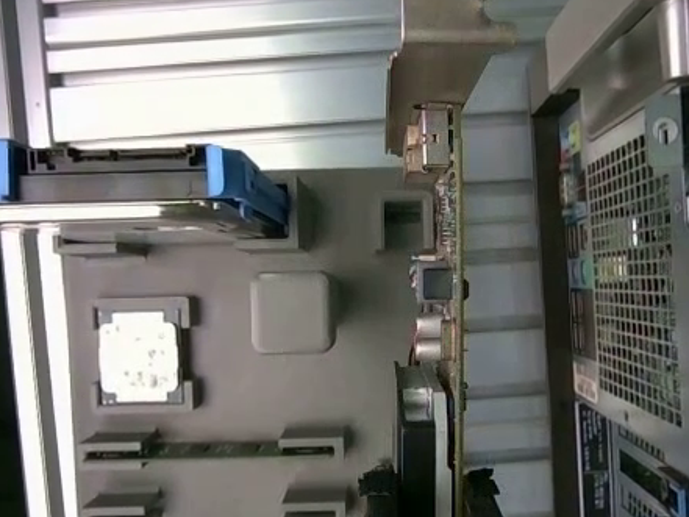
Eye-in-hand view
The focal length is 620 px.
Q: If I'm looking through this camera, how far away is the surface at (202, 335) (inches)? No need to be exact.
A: That's 14 inches.
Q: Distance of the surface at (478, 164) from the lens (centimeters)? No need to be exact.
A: Roughly 36 centimeters from the viewpoint.
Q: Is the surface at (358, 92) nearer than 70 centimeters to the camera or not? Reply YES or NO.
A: YES
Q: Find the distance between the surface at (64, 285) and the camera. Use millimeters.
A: Maybe 368 millimeters.
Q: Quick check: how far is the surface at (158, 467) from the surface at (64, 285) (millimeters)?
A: I'd say 119 millimeters.
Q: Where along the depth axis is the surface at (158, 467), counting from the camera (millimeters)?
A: The surface at (158, 467) sits about 359 millimeters away.
